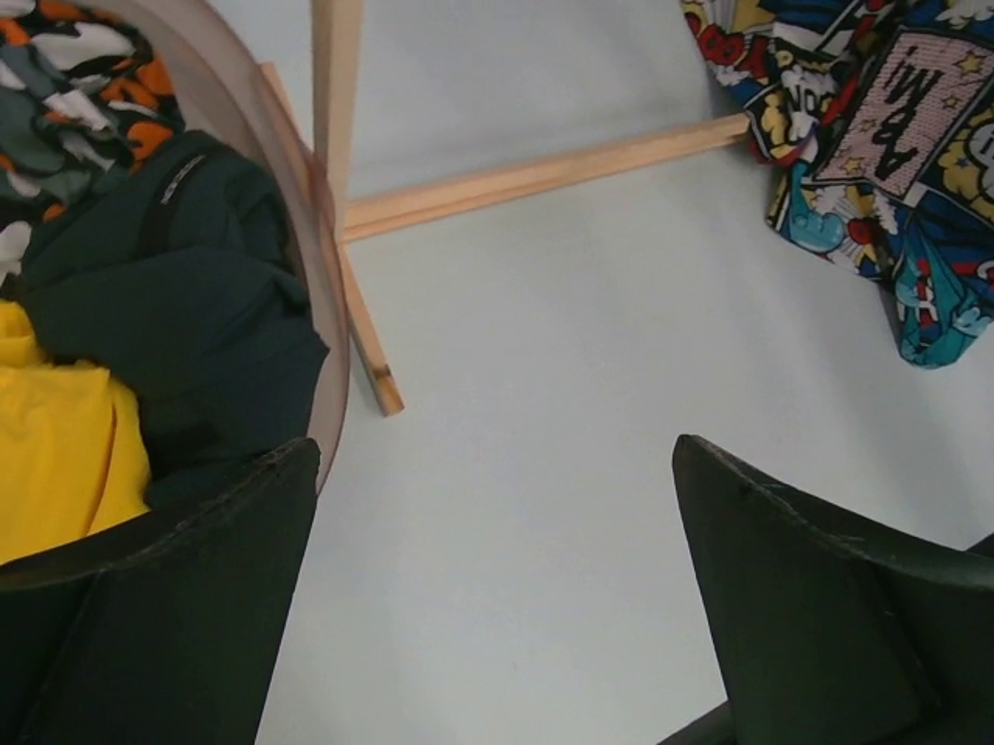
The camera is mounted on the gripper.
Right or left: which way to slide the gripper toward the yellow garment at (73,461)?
left
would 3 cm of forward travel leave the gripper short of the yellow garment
yes
